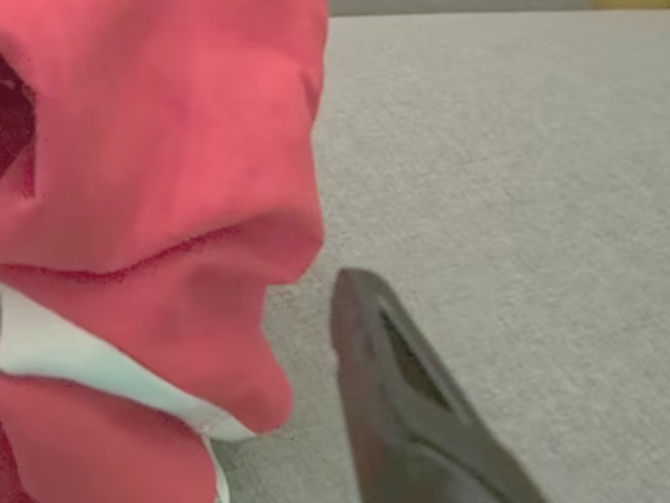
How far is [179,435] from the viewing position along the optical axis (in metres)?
0.187

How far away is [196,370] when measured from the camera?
0.568 feet

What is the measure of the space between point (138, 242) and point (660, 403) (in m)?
0.221

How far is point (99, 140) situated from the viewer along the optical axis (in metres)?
0.139

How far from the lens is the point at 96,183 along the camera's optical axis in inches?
5.52

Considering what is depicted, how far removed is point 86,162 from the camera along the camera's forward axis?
13.7 cm

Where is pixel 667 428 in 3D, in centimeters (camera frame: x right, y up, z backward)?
(10.4, -5.6, -30.9)

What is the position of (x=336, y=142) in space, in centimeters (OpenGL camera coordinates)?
(0.0, 4.5, -36.1)

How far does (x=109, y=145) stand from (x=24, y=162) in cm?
1.5

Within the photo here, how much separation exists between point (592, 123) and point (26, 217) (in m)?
0.361

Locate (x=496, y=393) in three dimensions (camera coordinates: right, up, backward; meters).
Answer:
(0.049, -0.044, -0.291)

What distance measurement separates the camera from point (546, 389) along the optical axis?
0.300 meters

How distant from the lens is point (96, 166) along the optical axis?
13.9cm

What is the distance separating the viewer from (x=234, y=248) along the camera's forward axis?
170 millimetres

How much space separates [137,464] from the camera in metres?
0.178
